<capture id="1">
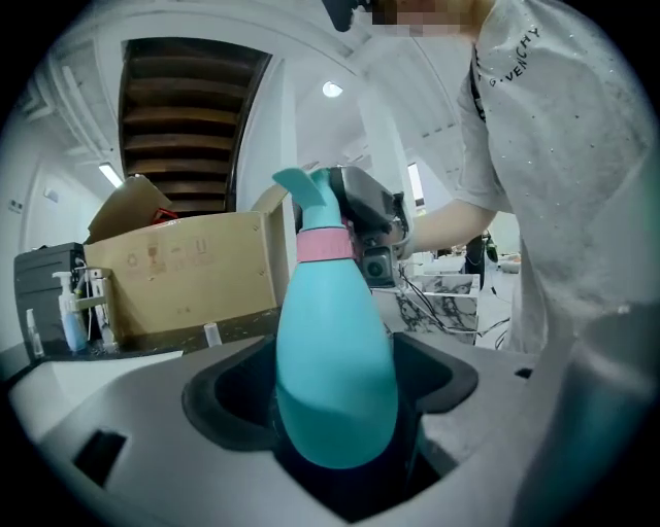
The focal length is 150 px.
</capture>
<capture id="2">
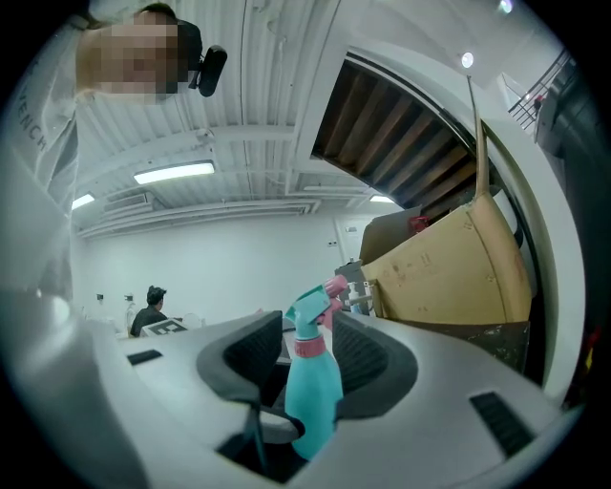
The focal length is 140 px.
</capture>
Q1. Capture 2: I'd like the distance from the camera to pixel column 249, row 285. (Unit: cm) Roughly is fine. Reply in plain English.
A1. Maybe 234 cm.

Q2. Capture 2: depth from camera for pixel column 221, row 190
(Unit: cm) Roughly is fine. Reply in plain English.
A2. Close to 235 cm.

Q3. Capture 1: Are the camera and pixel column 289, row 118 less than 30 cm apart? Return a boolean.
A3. False

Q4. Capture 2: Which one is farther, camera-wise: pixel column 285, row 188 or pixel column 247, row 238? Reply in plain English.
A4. Pixel column 247, row 238 is more distant.

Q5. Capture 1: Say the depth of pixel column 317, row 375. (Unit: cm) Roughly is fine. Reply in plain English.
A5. 6 cm or so.

